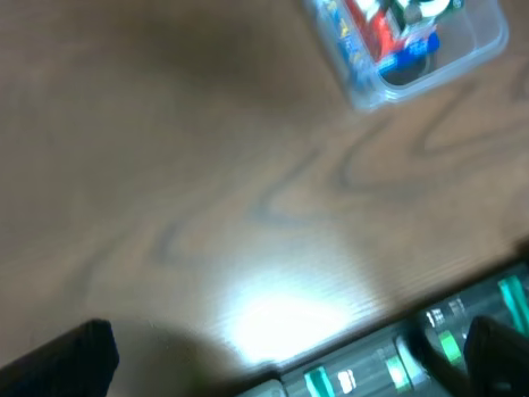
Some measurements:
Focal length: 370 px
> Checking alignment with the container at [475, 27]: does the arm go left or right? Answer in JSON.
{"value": "right"}
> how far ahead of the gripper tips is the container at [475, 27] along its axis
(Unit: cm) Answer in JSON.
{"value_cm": 30.0}
